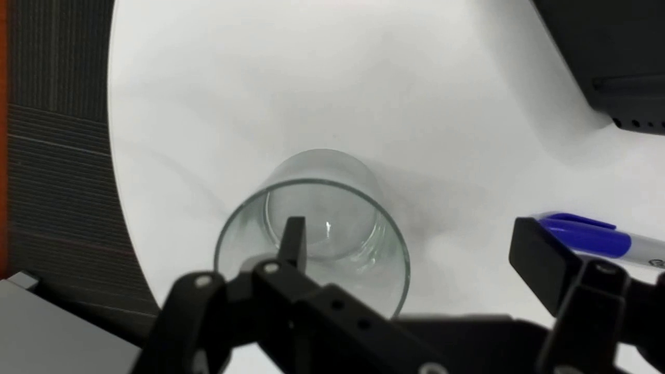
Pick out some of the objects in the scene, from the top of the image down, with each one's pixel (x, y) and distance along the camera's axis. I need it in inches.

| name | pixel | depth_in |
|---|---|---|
| black plastic object | [614, 50] | 7.2 |
| blue marker | [577, 232] | 9.1 |

